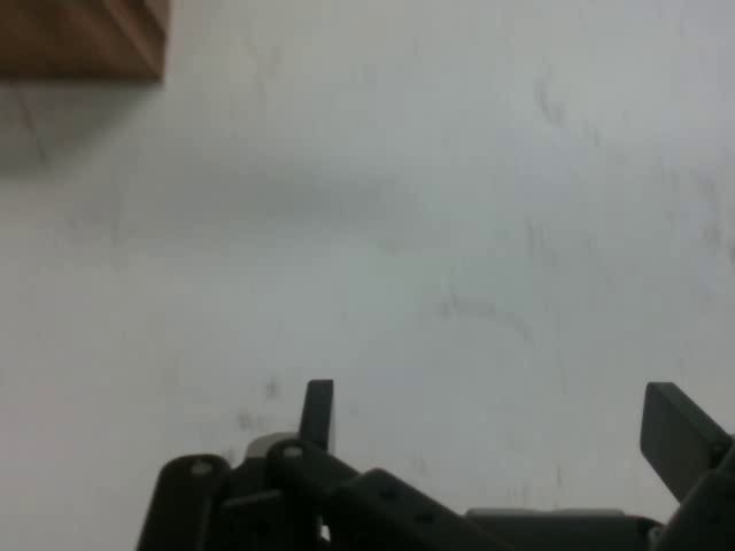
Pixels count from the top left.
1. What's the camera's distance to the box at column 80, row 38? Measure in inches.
14.3
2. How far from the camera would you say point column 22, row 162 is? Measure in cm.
39.3
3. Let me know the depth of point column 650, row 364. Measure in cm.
37.9
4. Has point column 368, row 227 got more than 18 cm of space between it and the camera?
Yes
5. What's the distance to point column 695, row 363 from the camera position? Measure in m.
0.380
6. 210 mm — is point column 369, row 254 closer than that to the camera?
No
